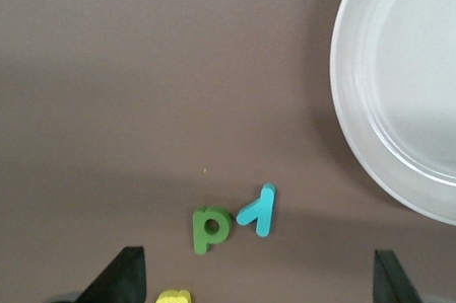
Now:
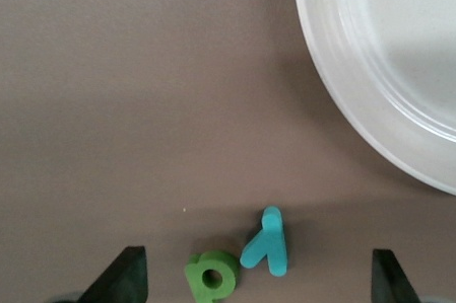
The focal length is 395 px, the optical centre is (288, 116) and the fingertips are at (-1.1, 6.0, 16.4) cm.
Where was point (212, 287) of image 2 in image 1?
[209, 233]
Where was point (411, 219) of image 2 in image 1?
[369, 216]
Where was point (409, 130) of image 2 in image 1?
[394, 164]
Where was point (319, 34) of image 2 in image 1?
[342, 96]
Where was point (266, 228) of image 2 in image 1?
[262, 198]
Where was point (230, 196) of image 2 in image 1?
[241, 168]
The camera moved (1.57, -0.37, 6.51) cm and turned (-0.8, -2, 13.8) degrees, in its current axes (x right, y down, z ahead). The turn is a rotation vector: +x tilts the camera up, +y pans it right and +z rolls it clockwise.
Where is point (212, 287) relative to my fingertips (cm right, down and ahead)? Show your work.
Same point in image 1: (209, 233)
Lens distortion: small
Corrected for the turn = (209, 233) rotated by (0.8, 2, -13.8) degrees = (253, 240)
Disparity in y = 240 − 287 = -47 px
Pixels from centre = 240 − 116 = 124 px
Depth = (focal length × move down − pixels from centre × move ahead) ÷ disparity = (395 × (-0.37) − 124 × 6.51) ÷ (-47) = (-146.15 − 807.24) ÷ (-47) = -953.39 ÷ (-47) = 20.3 cm
Right of the camera = (x − centre x) × depth ÷ focal length = (212 − 288) × 20.3 ÷ 395 = -3.9 cm
Down from the camera = (y − centre y) × depth ÷ focal length = (287 − 116) × 20.3 ÷ 395 = 8.8 cm
From the fingertips = (right, down, depth) − fingertips = (-3.9, 8.8, 20.3) − (-1.1, 6.0, 16.4) = (-2.8, 2.8, 3.9) cm
If I closed now, would that point be between the fingertips? no
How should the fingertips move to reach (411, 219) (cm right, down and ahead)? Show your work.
Same point in image 1: (369, 216)
Lens distortion: small
Corrected for the turn = (369, 216) rotated by (0.8, 2, -13.8) degrees = (404, 187)
Disparity in y = 187 − 219 = -32 px
Pixels from centre = 187 − 116 = 71 px
Depth = (focal length × move down − pixels from centre × move ahead) ÷ disparity = (395 × (-0.37) − 71 × 6.51) ÷ (-32) = (-146.15 − 462.21) ÷ (-32) = -608.36 ÷ (-32) = 19.0 cm
Right of the camera = (x − centre x) × depth ÷ focal length = (411 − 288) × 19.0 ÷ 395 = 5.9 cm
Down from the camera = (y − centre y) × depth ÷ focal length = (219 − 116) × 19.0 ÷ 395 = 5.0 cm
From the fingertips = (right, down, depth) − fingertips = (5.9, 5.0, 19.0) − (-1.1, 6.0, 16.4) = (7.0, -1.0, 2.6) cm
If I closed now, would that point be between the fingertips? no
